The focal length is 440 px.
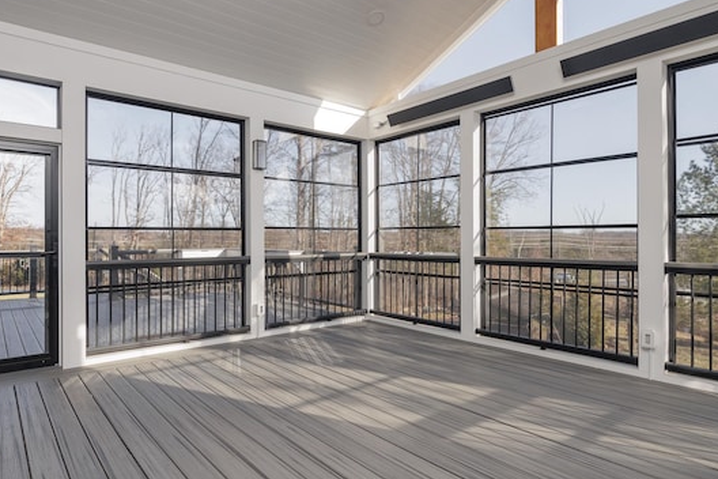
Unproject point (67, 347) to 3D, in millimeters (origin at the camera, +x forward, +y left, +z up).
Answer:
(3732, 2530, -938)

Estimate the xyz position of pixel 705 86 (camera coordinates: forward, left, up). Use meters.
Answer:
(3.31, -2.58, 1.14)

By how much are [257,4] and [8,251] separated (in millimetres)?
3026

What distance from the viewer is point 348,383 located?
3.38 metres

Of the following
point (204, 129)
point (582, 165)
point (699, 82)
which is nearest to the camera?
point (699, 82)

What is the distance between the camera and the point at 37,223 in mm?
3736

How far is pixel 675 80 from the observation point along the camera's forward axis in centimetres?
344

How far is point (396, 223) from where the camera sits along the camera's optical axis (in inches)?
228

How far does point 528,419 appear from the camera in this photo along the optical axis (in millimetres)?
2669

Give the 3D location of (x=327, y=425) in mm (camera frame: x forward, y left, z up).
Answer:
(2608, 194, -1121)

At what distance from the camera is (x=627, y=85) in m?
3.70

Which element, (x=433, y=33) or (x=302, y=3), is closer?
(x=302, y=3)

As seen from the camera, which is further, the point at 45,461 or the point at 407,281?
the point at 407,281

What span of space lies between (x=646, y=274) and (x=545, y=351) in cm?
116

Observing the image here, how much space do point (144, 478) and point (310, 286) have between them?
145 inches

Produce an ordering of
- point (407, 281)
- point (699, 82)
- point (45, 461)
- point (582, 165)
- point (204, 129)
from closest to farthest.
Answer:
point (45, 461) < point (699, 82) < point (582, 165) < point (204, 129) < point (407, 281)

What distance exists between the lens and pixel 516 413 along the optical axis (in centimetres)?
277

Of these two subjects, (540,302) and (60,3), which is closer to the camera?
(60,3)

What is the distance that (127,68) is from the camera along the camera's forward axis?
409 centimetres

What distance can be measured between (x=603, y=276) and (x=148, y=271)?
4.26 metres

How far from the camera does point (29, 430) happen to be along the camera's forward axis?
2482 mm

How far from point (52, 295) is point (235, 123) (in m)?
2.52

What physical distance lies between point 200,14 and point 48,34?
4.12ft
